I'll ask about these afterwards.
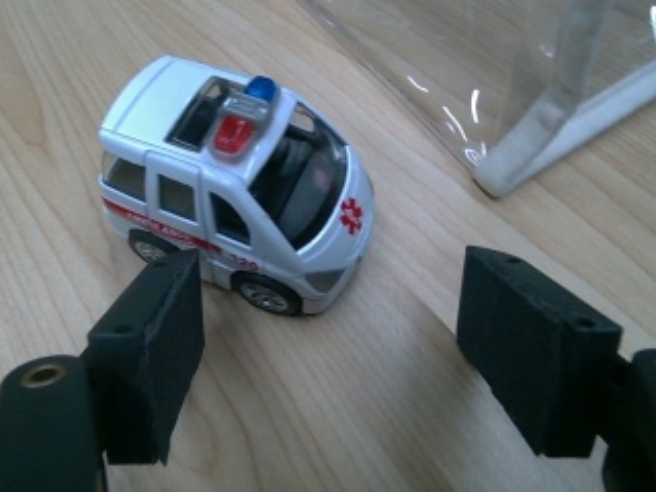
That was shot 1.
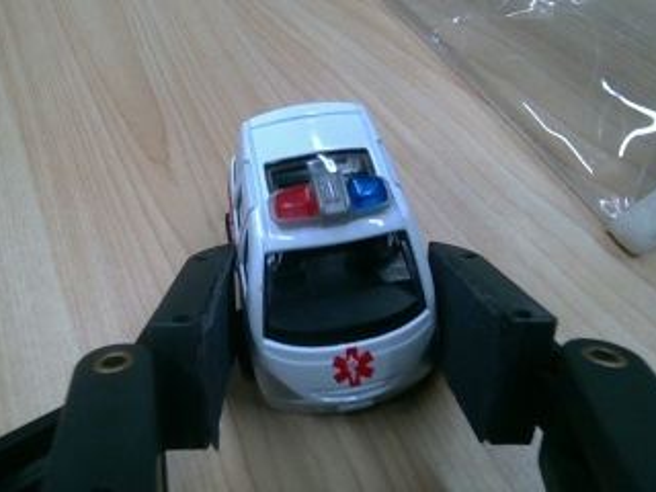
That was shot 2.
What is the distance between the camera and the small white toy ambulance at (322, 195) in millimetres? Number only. 81
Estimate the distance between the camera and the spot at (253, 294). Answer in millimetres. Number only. 79
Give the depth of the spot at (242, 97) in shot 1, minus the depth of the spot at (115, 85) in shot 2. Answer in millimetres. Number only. -64
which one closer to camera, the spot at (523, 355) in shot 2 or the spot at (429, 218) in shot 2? spot at (523, 355) in shot 2
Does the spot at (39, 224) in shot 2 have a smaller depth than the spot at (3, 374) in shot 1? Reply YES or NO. NO
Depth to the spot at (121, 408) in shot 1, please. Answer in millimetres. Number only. 61
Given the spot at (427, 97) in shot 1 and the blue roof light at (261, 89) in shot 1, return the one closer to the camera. blue roof light at (261, 89) in shot 1
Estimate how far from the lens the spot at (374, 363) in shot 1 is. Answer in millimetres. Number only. 106
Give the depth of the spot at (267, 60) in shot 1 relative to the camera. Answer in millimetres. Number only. 156
